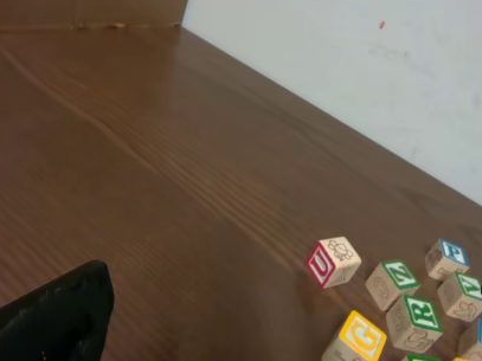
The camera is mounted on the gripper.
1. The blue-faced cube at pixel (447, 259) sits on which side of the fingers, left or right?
right
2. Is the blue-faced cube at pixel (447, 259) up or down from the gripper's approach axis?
down
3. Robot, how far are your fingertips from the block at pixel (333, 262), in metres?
0.237
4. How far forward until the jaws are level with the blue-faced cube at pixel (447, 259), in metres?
0.229
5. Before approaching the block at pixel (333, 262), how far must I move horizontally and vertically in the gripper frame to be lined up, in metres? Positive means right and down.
0.032, 0.154
